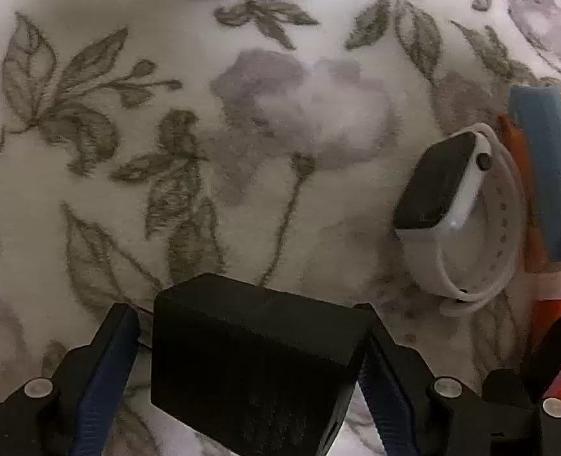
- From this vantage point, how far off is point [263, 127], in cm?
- 13.4 cm
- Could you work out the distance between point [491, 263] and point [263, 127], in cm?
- 9.7 cm
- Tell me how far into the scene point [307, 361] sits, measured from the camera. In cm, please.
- 8.6 cm
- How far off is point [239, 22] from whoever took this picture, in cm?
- 13.5 cm
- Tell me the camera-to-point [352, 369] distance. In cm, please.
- 8.8 cm
